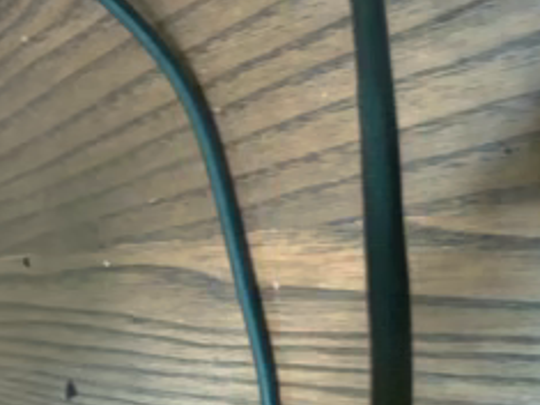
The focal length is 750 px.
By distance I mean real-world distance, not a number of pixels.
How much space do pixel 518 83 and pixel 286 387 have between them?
8.8 centimetres

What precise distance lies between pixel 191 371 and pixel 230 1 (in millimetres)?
93

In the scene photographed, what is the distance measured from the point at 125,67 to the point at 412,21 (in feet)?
0.229

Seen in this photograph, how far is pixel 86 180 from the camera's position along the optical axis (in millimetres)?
188

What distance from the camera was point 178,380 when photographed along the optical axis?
193 mm

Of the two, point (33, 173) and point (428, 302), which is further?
point (33, 173)

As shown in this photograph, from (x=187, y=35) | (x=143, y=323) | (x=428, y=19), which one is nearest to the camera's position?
(x=428, y=19)

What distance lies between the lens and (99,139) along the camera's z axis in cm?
17.9

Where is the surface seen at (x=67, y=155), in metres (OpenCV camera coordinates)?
(-0.051, -0.012, 0.189)

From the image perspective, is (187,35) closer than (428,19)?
No

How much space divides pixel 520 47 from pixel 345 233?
49mm

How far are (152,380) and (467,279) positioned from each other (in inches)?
4.01

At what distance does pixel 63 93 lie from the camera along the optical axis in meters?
0.182

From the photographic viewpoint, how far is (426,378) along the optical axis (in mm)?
144

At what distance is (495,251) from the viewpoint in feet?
0.415

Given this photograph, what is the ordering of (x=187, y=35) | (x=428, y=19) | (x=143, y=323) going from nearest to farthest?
(x=428, y=19)
(x=187, y=35)
(x=143, y=323)

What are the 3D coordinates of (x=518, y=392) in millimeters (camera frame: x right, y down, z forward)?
(45, 34, 133)

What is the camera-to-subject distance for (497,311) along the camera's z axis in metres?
0.130

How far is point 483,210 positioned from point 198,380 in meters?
0.094

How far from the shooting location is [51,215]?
0.662 ft

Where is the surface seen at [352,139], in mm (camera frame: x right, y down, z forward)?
(15, -11, 137)

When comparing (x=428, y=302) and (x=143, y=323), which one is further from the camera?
(x=143, y=323)

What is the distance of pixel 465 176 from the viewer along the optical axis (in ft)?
0.412
